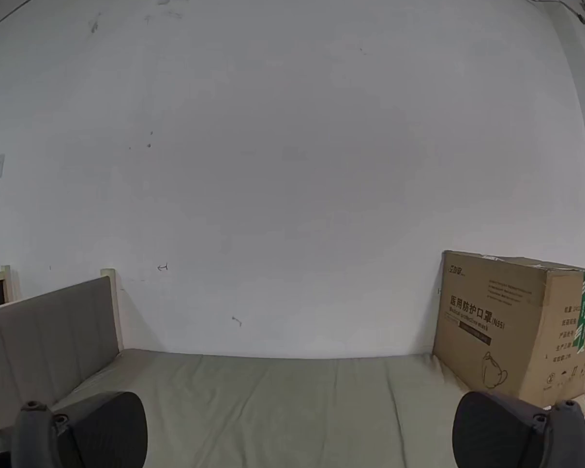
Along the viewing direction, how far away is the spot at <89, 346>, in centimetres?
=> Roughly 83.5 centimetres.
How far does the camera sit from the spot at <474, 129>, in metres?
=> Roughly 1.135 metres.
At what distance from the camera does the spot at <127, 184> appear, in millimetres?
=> Roughly 1111 millimetres.
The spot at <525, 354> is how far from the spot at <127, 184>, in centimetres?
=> Roughly 165.4 centimetres.
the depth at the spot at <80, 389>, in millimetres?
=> Roughly 690 millimetres.
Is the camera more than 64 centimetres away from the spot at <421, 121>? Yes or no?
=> Yes.
